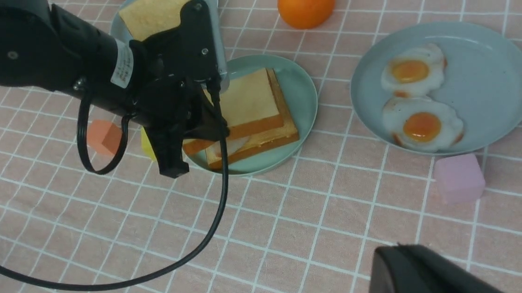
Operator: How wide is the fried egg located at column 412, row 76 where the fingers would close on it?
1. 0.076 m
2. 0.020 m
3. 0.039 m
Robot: 1
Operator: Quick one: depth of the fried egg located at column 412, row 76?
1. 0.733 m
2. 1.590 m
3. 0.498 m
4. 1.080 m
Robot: 3
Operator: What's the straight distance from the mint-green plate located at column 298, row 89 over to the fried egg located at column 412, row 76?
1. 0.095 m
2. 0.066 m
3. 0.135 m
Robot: 3
